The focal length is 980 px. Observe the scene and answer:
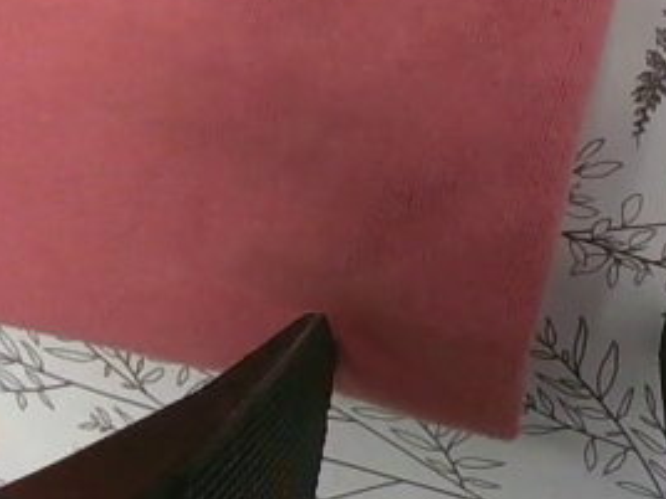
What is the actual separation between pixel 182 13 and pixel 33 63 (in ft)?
0.081

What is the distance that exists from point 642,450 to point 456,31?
7.6 centimetres

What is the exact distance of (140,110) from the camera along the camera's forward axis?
0.485ft

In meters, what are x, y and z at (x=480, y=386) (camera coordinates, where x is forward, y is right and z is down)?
(0.156, 0.024, 0.022)

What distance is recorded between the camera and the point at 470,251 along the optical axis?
145 mm

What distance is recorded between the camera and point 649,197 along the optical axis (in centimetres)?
13.8

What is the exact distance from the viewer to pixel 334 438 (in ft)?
0.569

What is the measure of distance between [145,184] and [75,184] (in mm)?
11

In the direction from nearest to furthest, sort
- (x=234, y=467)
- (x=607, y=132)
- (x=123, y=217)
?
(x=234, y=467), (x=607, y=132), (x=123, y=217)

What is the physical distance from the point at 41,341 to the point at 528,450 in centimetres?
8.8

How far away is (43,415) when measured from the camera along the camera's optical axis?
191 millimetres

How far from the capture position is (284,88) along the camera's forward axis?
14.0 cm

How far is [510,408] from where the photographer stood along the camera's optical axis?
0.157 m

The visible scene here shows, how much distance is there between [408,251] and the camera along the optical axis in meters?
0.147

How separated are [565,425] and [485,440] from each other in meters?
0.014

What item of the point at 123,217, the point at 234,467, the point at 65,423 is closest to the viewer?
the point at 234,467

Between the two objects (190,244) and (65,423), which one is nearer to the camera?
(190,244)

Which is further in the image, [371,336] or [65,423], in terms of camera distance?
[65,423]

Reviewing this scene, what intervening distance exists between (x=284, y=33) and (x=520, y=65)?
33mm

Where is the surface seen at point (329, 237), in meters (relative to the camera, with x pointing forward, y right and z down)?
(0.149, 0.000, -0.002)

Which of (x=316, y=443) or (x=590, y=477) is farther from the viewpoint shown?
(x=590, y=477)

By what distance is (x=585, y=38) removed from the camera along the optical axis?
5.06 inches

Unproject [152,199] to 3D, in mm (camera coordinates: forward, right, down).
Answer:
(154, -26, -8)
